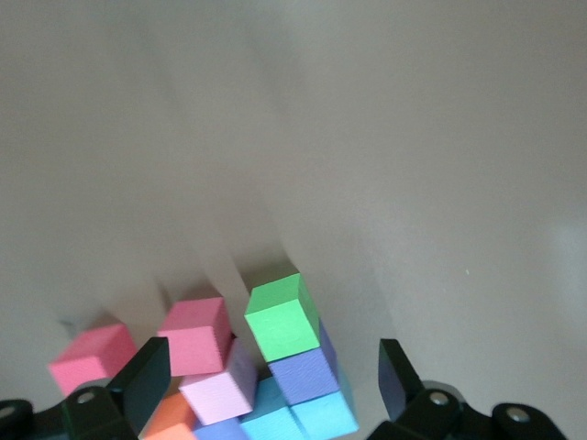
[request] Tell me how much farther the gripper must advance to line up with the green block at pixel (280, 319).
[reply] 0.188 metres.
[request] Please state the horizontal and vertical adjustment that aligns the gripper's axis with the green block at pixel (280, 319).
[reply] Left 0.006 metres, then down 0.050 metres.
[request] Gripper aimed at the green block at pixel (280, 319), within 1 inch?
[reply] No.
